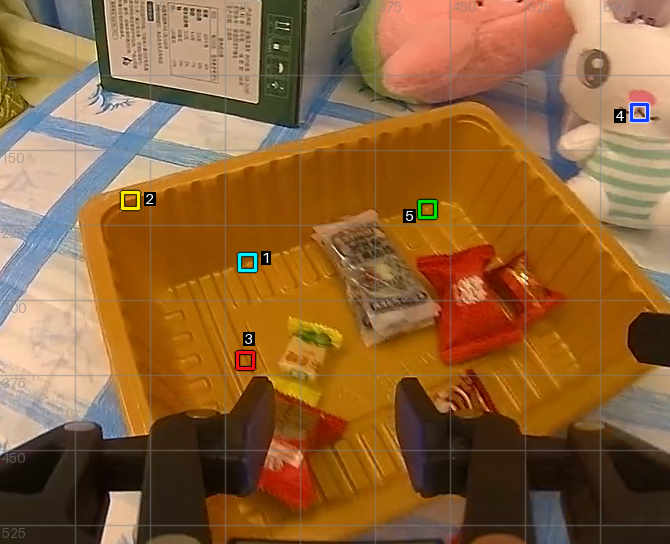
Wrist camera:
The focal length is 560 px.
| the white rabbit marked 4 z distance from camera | 34.3cm |
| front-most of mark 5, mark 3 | mark 3 |
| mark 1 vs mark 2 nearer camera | mark 2 |
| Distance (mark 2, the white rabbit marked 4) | 34.2cm |
